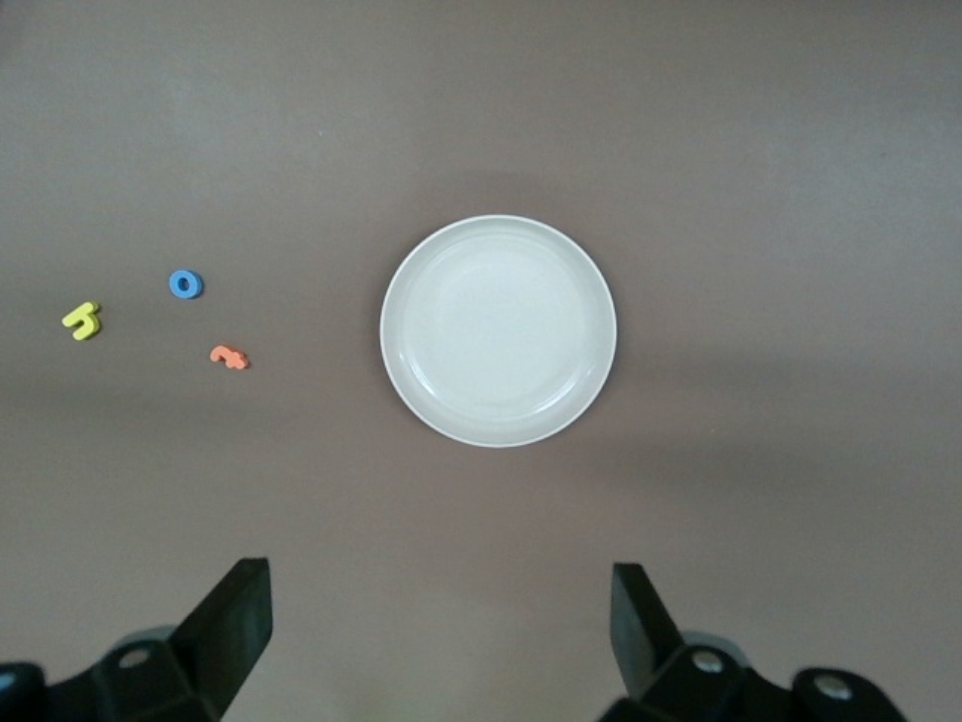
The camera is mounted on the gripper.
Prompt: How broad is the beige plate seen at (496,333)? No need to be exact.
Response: Around 20 centimeters.

